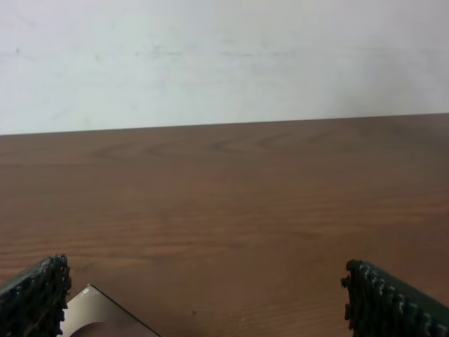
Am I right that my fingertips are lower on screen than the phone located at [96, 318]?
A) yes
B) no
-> B
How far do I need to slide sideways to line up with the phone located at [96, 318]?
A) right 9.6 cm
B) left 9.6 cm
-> B
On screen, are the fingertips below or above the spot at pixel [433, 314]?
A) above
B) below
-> A
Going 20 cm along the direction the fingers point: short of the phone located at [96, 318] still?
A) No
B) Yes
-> A
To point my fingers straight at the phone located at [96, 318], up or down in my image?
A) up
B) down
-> B
